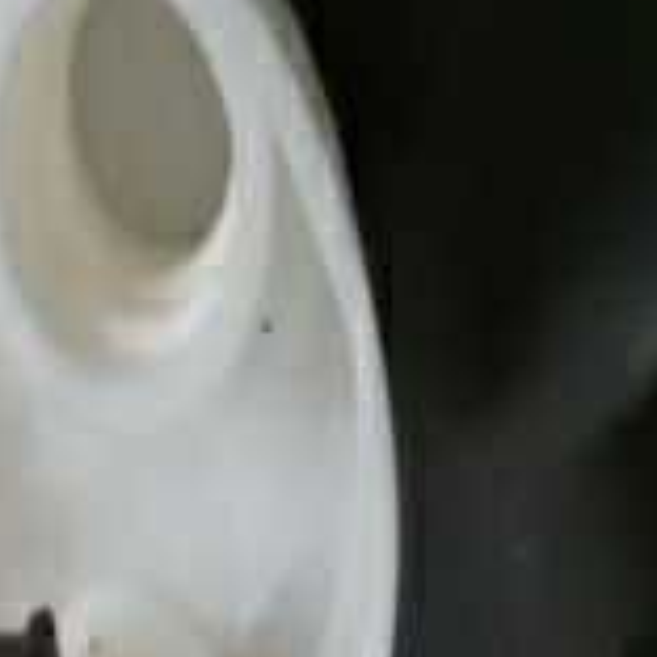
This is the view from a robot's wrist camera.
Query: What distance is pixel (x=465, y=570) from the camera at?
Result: Roughly 0.115 m.
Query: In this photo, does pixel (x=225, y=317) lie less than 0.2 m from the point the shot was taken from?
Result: yes
